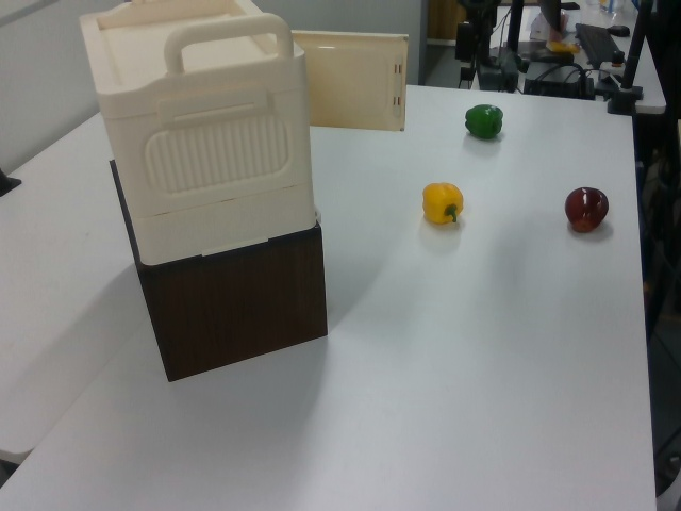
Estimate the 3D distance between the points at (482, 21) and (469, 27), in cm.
5.0
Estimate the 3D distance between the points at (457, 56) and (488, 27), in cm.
10.4
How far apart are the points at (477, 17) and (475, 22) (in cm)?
0.9
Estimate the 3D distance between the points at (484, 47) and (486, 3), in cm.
13.2
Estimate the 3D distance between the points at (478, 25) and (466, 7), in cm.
3.4
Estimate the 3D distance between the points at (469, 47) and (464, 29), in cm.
3.0
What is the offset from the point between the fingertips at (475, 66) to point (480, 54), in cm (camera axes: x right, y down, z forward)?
1.5, -2.9, 2.8
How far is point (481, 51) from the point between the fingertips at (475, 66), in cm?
4.4
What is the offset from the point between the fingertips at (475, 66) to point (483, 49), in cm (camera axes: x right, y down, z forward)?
1.9, -3.6, 1.9
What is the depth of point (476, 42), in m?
1.067
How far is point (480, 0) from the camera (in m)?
1.025
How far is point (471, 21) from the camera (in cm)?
104.3
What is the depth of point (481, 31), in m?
1.064
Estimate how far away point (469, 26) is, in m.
1.029
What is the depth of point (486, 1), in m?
1.027
